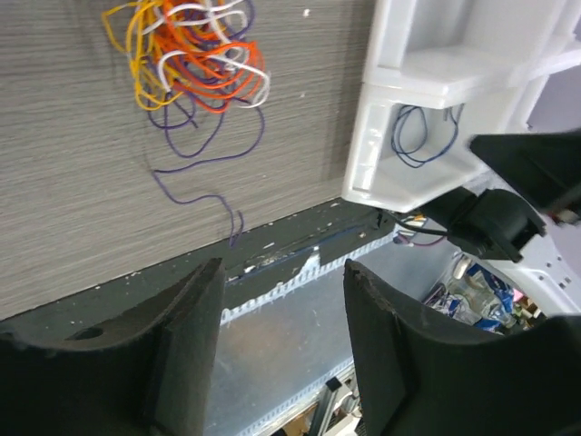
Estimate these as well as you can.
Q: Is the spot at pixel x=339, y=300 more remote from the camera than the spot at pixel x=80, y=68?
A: Yes
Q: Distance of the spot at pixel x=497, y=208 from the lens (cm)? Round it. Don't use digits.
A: Forty-four centimetres
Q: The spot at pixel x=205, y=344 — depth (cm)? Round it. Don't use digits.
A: Eleven centimetres
